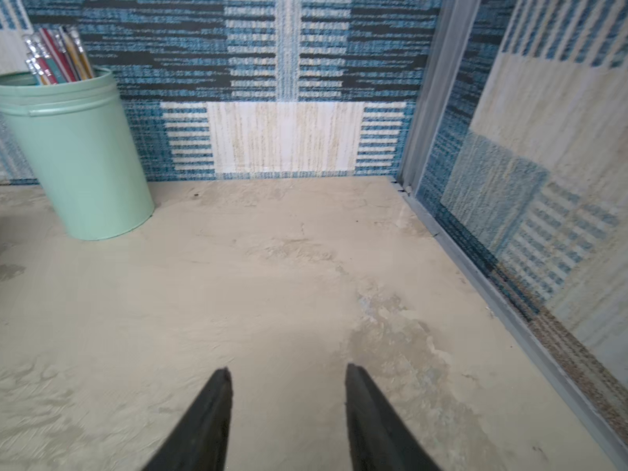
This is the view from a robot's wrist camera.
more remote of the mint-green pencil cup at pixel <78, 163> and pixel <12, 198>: Pixel <12, 198>
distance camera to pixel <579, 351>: 27 cm
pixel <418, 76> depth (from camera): 45 cm
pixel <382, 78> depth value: 45 cm
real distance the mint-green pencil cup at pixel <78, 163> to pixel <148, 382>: 23 cm
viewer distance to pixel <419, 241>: 37 cm
